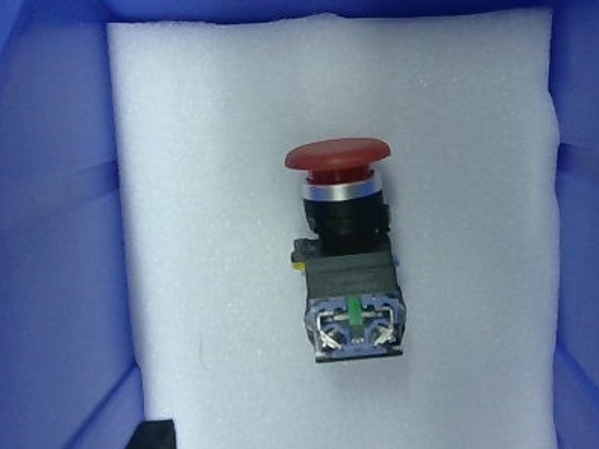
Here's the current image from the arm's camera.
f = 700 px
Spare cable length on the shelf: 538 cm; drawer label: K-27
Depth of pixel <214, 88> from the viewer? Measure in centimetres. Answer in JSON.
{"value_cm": 27.2}

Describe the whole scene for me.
A blue bin is seen from above, with a white foam-like sheet lining its bottom. A push-button switch with a red mushroom-shaped head and a dark body lies near the middle. A small black object shows at the lower left edge of the picture.

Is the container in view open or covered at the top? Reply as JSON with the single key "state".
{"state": "open"}

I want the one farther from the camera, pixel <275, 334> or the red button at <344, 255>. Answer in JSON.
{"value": "pixel <275, 334>"}

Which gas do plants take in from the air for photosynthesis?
Carbon dioxide

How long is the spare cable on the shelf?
538 cm

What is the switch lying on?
The switch is lying on a white foam-like sheet.

